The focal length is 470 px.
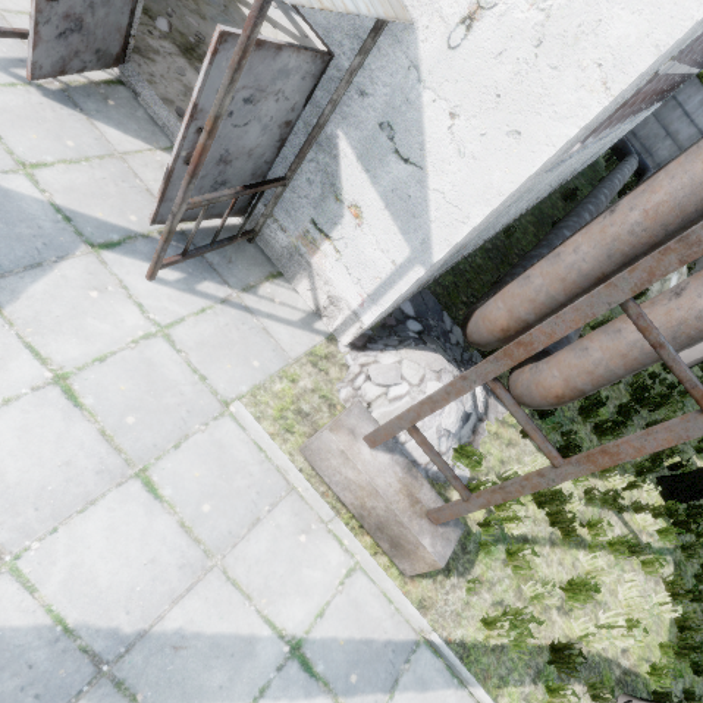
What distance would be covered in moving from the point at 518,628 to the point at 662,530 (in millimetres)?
4859

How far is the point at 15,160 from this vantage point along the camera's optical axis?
4798mm

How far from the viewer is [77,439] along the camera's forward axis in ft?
12.6

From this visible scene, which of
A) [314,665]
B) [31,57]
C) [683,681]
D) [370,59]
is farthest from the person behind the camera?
[683,681]

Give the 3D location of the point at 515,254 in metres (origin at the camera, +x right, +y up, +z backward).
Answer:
(3.60, 2.08, -10.14)

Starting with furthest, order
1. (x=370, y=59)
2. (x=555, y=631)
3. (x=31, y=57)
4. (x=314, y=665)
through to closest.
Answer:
(x=555, y=631)
(x=31, y=57)
(x=370, y=59)
(x=314, y=665)

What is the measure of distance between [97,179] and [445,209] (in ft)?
12.0

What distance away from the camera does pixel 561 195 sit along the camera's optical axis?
1371cm

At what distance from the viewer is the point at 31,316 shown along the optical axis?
4.15 m

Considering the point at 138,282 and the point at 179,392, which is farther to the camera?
the point at 138,282

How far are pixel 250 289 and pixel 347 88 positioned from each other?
92.0 inches

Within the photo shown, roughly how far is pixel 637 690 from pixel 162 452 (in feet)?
22.2

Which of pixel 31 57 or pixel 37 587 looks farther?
pixel 31 57

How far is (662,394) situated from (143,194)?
37.3 feet

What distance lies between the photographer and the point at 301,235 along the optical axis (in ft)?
18.3

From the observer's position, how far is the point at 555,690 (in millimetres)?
4941

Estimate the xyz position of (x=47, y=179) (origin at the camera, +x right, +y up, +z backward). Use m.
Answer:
(-2.95, 1.66, -4.88)

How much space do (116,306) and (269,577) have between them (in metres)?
2.88

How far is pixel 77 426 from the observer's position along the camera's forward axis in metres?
3.90

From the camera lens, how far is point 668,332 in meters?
4.15

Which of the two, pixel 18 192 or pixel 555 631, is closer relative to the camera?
pixel 18 192

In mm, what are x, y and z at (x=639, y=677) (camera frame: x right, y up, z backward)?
(3921, -4444, -5941)

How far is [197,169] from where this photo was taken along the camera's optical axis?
3.88m
